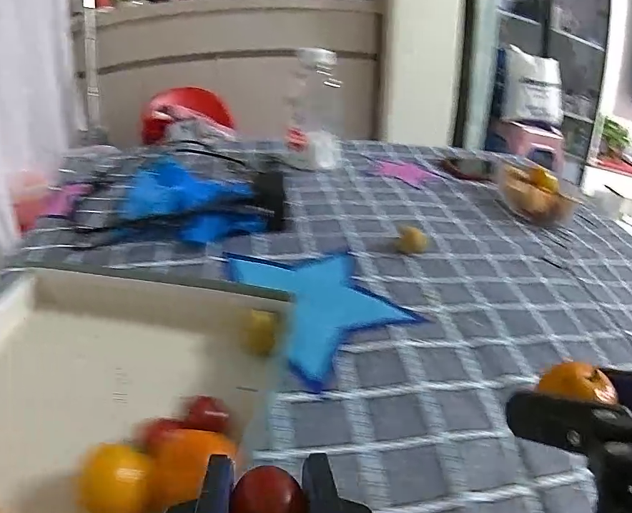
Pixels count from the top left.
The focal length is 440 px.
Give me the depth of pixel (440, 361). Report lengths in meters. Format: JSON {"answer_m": 0.269}
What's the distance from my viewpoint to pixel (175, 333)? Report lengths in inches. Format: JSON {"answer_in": 10.6}
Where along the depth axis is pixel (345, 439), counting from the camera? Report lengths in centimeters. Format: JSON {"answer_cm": 21.2}
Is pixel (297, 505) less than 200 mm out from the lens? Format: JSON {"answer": true}
